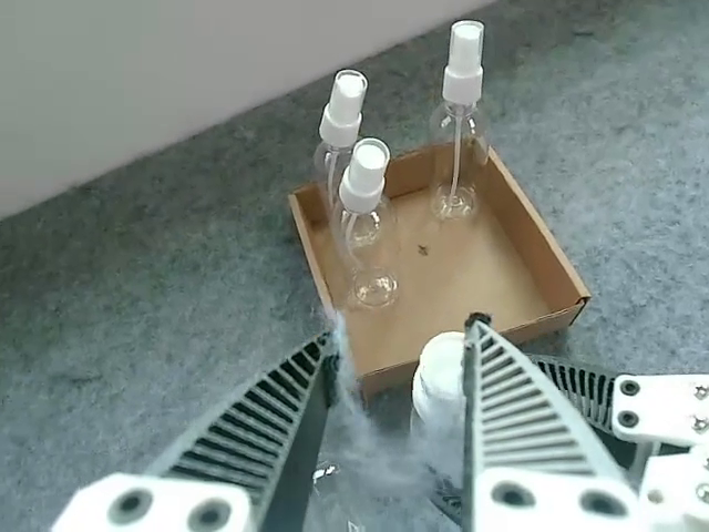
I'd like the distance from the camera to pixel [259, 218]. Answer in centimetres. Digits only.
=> 40.8
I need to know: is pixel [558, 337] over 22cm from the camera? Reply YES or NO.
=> YES
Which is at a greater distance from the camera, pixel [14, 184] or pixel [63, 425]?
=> pixel [14, 184]
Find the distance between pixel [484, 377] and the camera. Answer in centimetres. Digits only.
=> 10.7
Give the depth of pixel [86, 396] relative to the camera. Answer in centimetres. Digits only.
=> 34.2
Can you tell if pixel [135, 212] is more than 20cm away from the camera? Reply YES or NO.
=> YES
